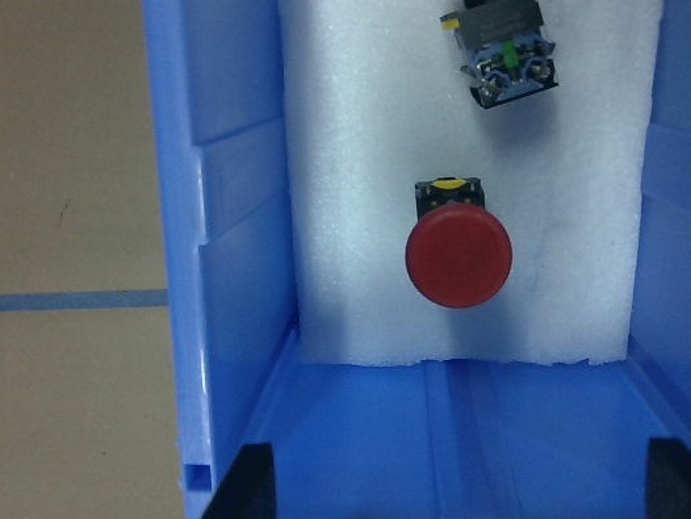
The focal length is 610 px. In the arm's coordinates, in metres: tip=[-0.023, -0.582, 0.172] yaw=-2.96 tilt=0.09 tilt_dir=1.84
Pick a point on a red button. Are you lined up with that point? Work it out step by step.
Red button: at (459, 255)
Where the gripper would land: (432, 295)
Error right in the picture ≈ 0.007 m
Error up in the picture ≈ 0.039 m
Picture right, in the arm's axes = (cos(yaw), sin(yaw)) = (cos(-2.96), sin(-2.96)) = (-0.984, -0.181)
Picture up, in the arm's axes = (-sin(yaw), cos(yaw)) = (0.181, -0.984)
Move = error right · picture right + error up · picture up = 0.007 · (-0.984, -0.181) + 0.039 · (0.181, -0.984) = (0.000, -0.040) m
New position = tip + move = (-0.023, -0.582) + (0.000, -0.040) = (-0.023, -0.622) m
Distance to move = √(0.000² + (-0.040)²) = 0.040 m
Lined up (within 0.02 m)? 0.040 ≥ 0.02, so no
